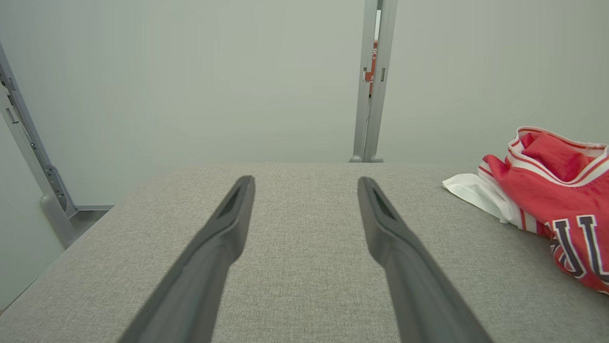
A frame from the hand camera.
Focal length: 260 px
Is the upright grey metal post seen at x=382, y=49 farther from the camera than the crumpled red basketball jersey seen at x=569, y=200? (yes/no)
Yes.
